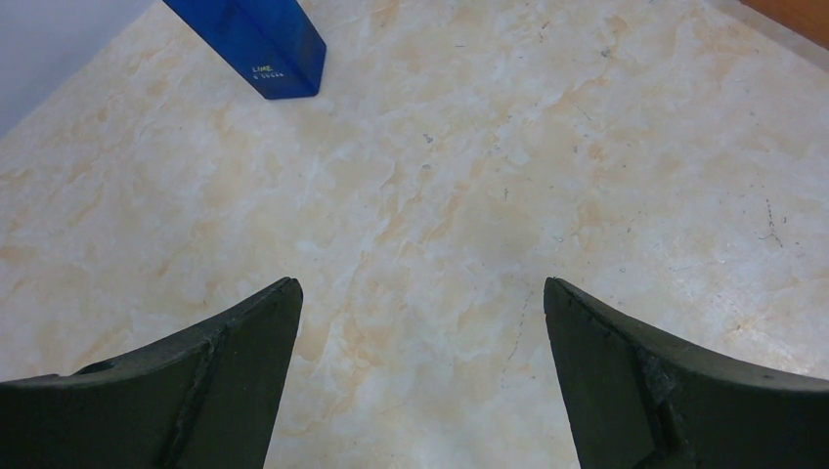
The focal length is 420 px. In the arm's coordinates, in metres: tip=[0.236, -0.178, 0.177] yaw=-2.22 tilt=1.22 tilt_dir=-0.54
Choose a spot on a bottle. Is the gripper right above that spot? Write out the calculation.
Bottle: at (260, 33)
Going straight down, the gripper lands at: (489, 334)
Offset right in the image: about -0.146 m
Offset up in the image: about 0.216 m
Image right, in the arm's axes = (cos(yaw), sin(yaw)) = (cos(-2.22), sin(-2.22)) = (-0.605, -0.797)
Image up, in the arm's axes = (-sin(yaw), cos(yaw)) = (0.797, -0.605)
Move = offset right * image right + offset up * image up = -0.146 * (-0.605, -0.797) + 0.216 * (0.797, -0.605) = (0.260, -0.014) m
New position = tip + move = (0.236, -0.178) + (0.260, -0.014) = (0.496, -0.192) m
Length of the move = sqrt(0.260^2 + (-0.014)^2) = 0.260 m
Lined up (within 0.02 m)? 0.260 >= 0.02, so no
